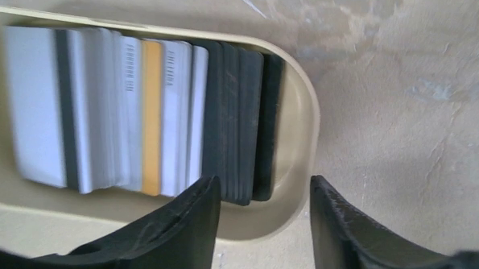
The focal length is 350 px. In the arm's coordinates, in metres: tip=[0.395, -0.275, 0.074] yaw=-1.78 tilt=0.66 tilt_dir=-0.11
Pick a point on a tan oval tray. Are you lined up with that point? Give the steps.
Tan oval tray: at (299, 109)
Where the gripper would land if it went straight down: (274, 155)
Error right in the picture: about 0.013 m
Error up in the picture: about 0.024 m
Picture right, in the arm's axes = (cos(yaw), sin(yaw)) = (cos(-1.78), sin(-1.78)) = (-0.208, -0.978)
Picture up, in the arm's axes = (-sin(yaw), cos(yaw)) = (0.978, -0.208)
Move = error right * picture right + error up * picture up = 0.013 * (-0.208, -0.978) + 0.024 * (0.978, -0.208) = (0.021, -0.018) m
Goal = tip + move = (0.395, -0.275) + (0.021, -0.018) = (0.416, -0.293) m
Distance to move = sqrt(0.021^2 + (-0.018)^2) = 0.028 m
Lined up (within 0.02 m)? 0.028 >= 0.02, so no
